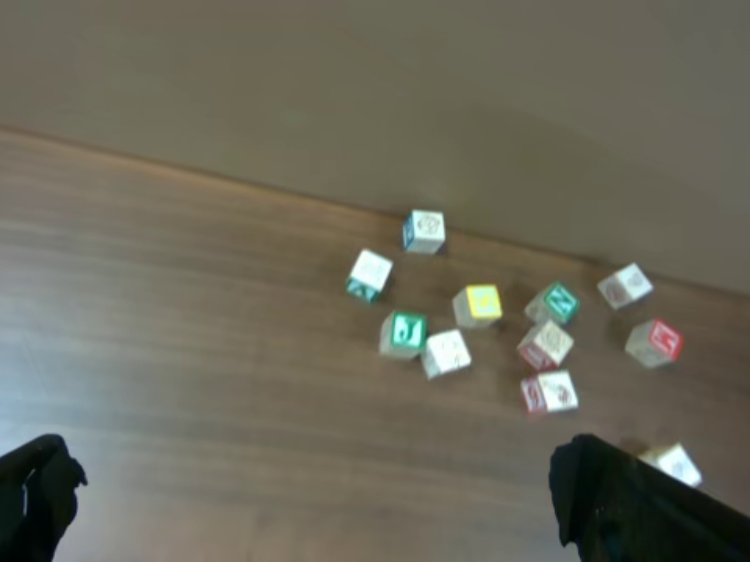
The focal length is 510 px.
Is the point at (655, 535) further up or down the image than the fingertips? The point at (655, 535) is further down in the image.
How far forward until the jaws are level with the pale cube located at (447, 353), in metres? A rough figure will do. About 0.29 metres, forward only.
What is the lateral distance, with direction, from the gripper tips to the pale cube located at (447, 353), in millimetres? Looks like 106 millimetres right.
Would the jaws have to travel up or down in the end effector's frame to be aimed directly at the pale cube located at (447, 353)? The gripper should go down.
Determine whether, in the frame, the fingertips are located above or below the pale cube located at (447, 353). In the frame, the fingertips are below the pale cube located at (447, 353).
